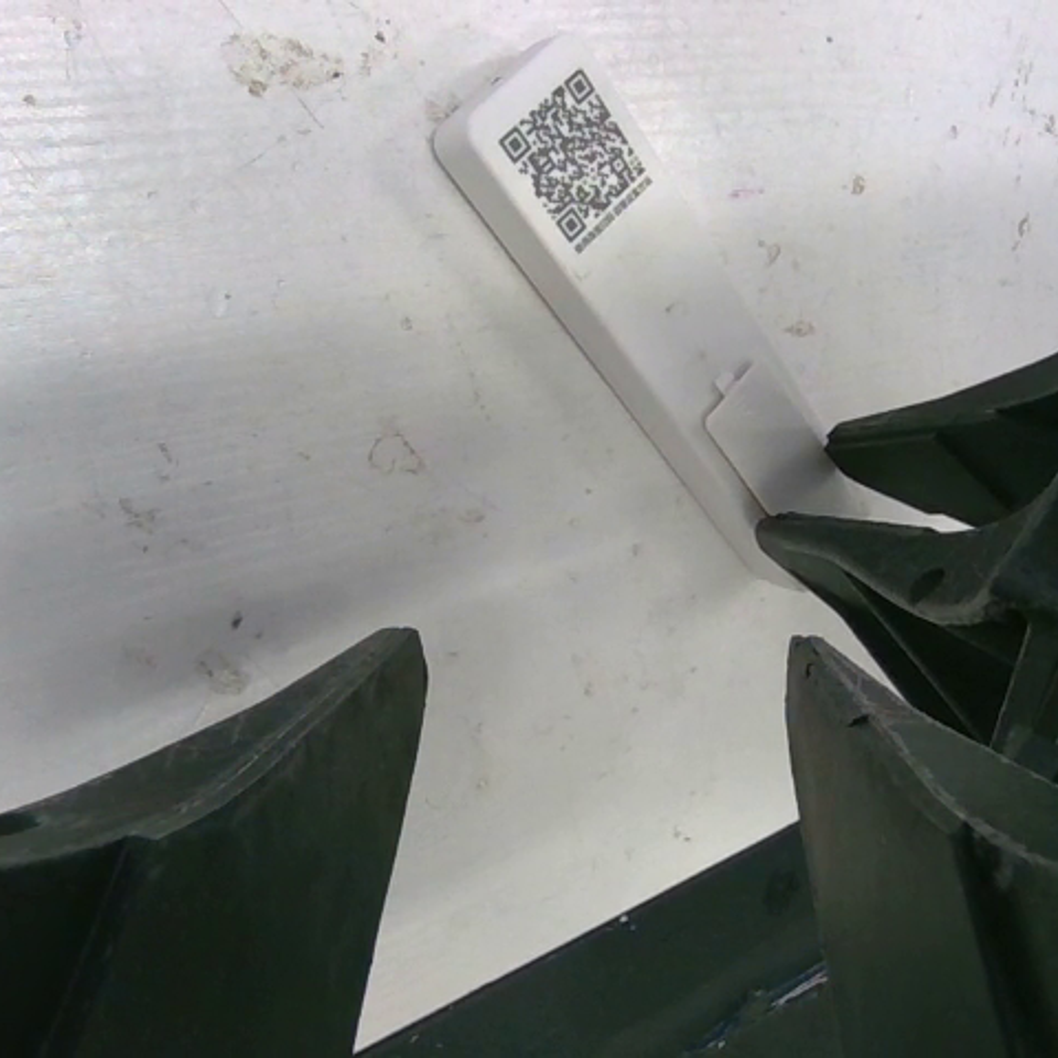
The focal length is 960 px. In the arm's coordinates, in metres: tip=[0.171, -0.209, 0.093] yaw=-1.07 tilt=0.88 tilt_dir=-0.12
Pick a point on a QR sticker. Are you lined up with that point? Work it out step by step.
QR sticker: pixel (567, 144)
Going straight down, the gripper lands at: (403, 552)
Gap right in the picture ≈ 0.031 m
Gap up in the picture ≈ 0.087 m
Picture right, in the arm's axes = (cos(yaw), sin(yaw)) = (cos(-1.07), sin(-1.07)) = (0.480, -0.877)
Picture up, in the arm's axes = (-sin(yaw), cos(yaw)) = (0.877, 0.480)
Move = gap right × picture right + gap up × picture up = 0.031 × (0.480, -0.877) + 0.087 × (0.877, 0.480) = (0.091, 0.015) m
Goal = tip + move = (0.171, -0.209) + (0.091, 0.015) = (0.262, -0.194) m
Length of the move = √(0.091² + 0.015²) = 0.092 m
Lined up (within 0.02 m)? 0.092 ≥ 0.02, so no
